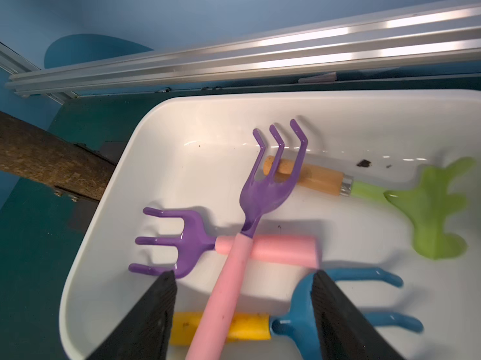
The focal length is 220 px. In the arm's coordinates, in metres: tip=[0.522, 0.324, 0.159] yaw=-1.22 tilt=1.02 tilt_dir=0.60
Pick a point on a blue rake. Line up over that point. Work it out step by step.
Blue rake: at (291, 319)
Going straight down, the gripper lands at: (289, 297)
Error right in the picture ~ 0.002 m
Error up in the picture ~ -0.016 m
Picture right, in the arm's axes = (cos(yaw), sin(yaw)) = (cos(-1.22), sin(-1.22)) = (0.344, -0.939)
Picture up, in the arm's axes = (-sin(yaw), cos(yaw)) = (0.939, 0.344)
Move = error right * picture right + error up * picture up = 0.002 * (0.344, -0.939) + (-0.016) * (0.939, 0.344) = (-0.014, -0.007) m
Goal = tip + move = (0.522, 0.324) + (-0.014, -0.007) = (0.508, 0.317) m
Distance to move = sqrt((-0.014)**2 + (-0.007)**2) = 0.016 m
Lined up before moving (within 0.02 m)? 0.016 < 0.02, so yes
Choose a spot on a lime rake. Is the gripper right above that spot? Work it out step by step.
Lime rake: at (432, 211)
Going straight down, the gripper lands at: (289, 297)
Error right in the picture ~ 0.127 m
Error up in the picture ~ 0.060 m
Picture right, in the arm's axes = (cos(yaw), sin(yaw)) = (cos(-1.22), sin(-1.22)) = (0.344, -0.939)
Picture up, in the arm's axes = (-sin(yaw), cos(yaw)) = (0.939, 0.344)
Move = error right * picture right + error up * picture up = 0.127 * (0.344, -0.939) + 0.060 * (0.939, 0.344) = (0.100, -0.099) m
Goal = tip + move = (0.522, 0.324) + (0.100, -0.099) = (0.622, 0.225) m
Distance to move = sqrt(0.100**2 + (-0.099)**2) = 0.141 m
Lined up (within 0.02 m)? 0.141 >= 0.02, so no
